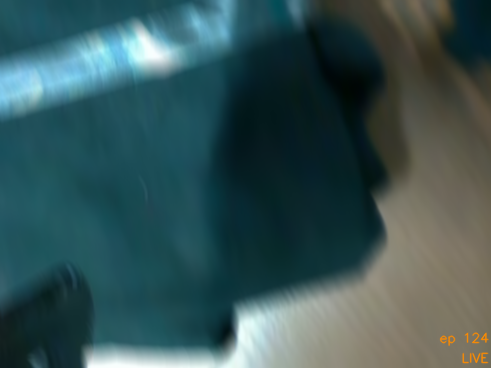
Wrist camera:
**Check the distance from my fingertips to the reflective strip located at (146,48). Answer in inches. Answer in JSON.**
{"result_in": 3.2}

